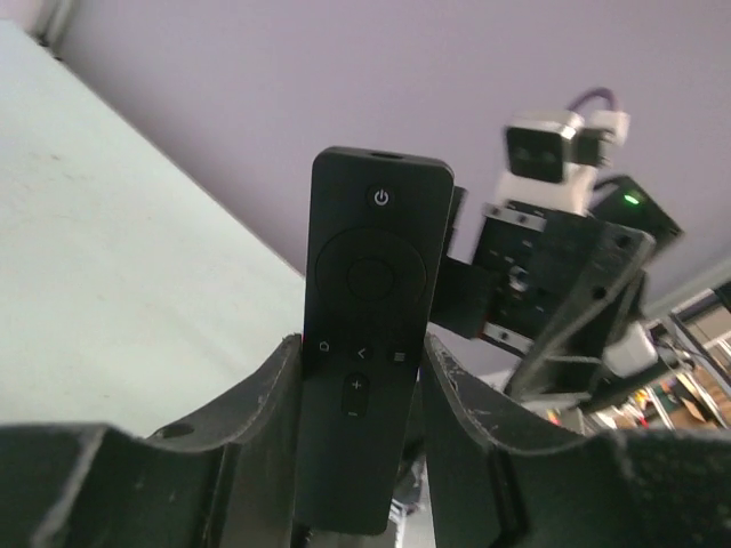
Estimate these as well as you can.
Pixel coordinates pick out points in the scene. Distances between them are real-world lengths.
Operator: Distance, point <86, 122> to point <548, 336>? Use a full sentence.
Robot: The segment joining point <86, 122> and point <548, 336> has a length of 685 millimeters.
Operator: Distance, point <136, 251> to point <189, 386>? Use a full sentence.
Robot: The segment joining point <136, 251> and point <189, 386> has a length of 188 millimeters.
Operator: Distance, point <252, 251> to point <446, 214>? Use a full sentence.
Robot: The segment joining point <252, 251> and point <446, 214> has a length of 634 millimeters.
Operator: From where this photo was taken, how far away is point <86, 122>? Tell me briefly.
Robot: Judging by eye, point <86, 122> is 630 millimeters from the camera.
